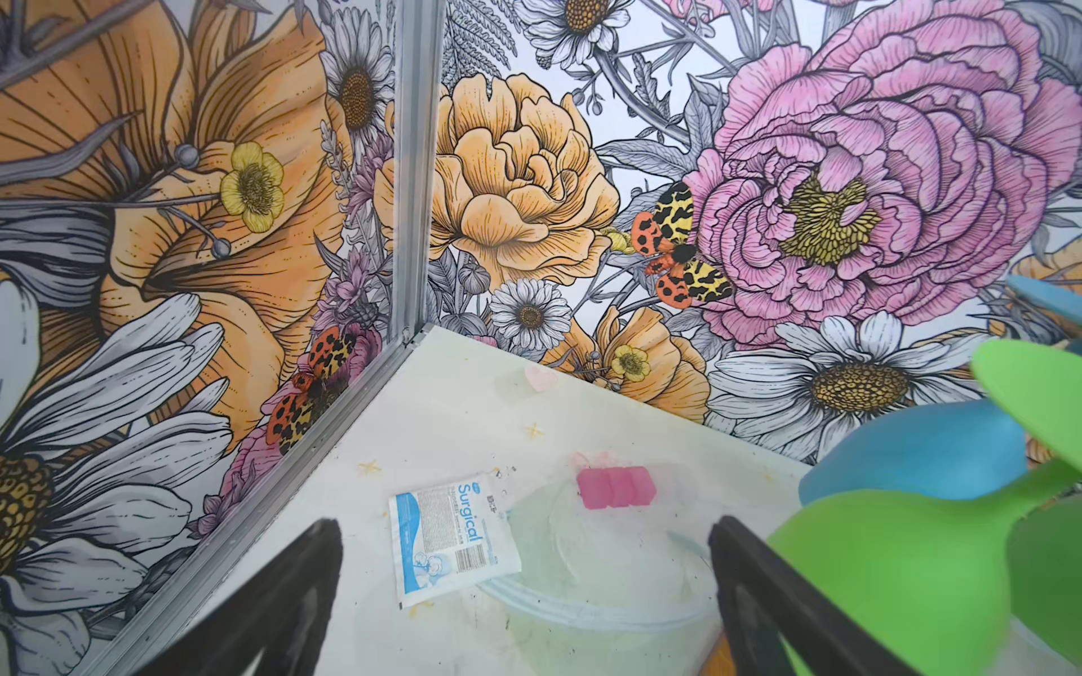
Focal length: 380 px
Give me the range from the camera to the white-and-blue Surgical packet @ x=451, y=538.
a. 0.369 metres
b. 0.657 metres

a

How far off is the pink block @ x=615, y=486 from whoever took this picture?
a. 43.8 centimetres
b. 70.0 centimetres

a

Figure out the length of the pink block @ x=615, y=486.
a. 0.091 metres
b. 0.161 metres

a

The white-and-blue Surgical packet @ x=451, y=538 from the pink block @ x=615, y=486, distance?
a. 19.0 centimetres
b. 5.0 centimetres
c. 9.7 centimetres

a

